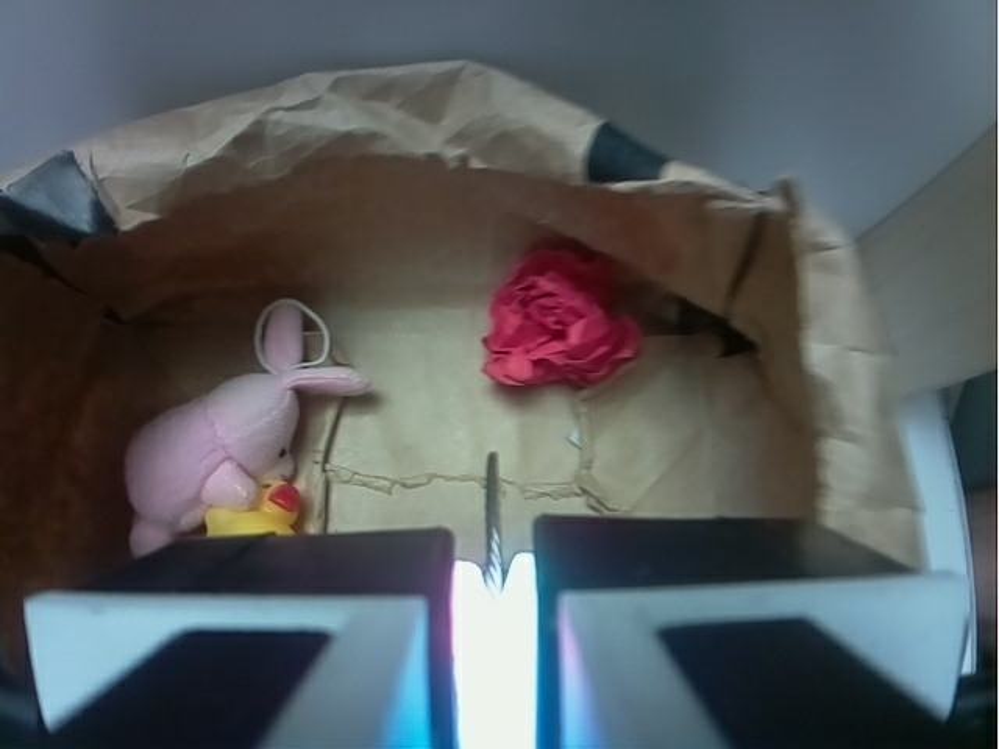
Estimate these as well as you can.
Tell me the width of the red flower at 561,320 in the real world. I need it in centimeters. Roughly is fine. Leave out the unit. 5
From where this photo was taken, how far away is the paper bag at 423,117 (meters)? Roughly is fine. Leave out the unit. 0.14
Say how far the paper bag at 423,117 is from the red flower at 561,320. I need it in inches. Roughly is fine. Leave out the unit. 3
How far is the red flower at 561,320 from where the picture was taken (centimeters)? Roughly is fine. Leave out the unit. 18
